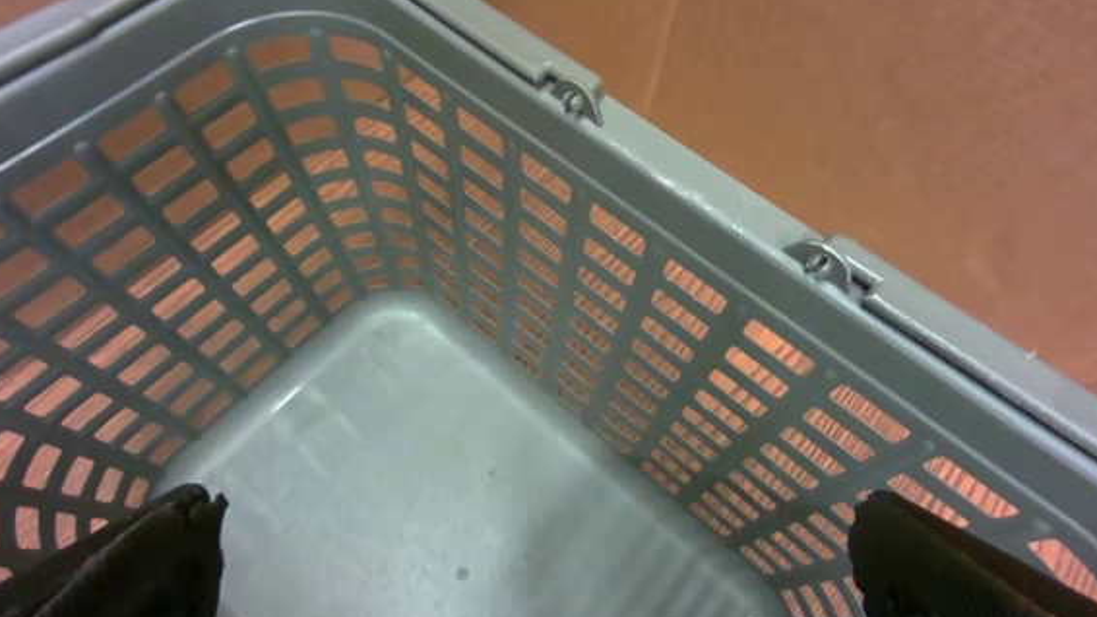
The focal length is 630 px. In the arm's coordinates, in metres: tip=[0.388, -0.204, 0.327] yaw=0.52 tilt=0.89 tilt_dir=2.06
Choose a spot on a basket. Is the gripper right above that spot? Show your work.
Basket: pixel (522, 313)
Going straight down, the gripper lands at: (537, 585)
Offset right in the image ≈ -0.012 m
Offset up in the image ≈ 0.148 m
Image right, in the arm's axes = (cos(yaw), sin(yaw)) = (cos(0.52), sin(0.52)) = (0.868, 0.497)
Image up, in the arm's axes = (-sin(yaw), cos(yaw)) = (-0.497, 0.868)
Move = offset right * image right + offset up * image up = -0.012 * (0.868, 0.497) + 0.148 * (-0.497, 0.868) = (-0.084, 0.122) m
New position = tip + move = (0.388, -0.204) + (-0.084, 0.122) = (0.304, -0.082) m
Distance to move = sqrt((-0.084)^2 + 0.122^2) = 0.148 m
Lined up (within 0.02 m)? 0.148 >= 0.02, so no
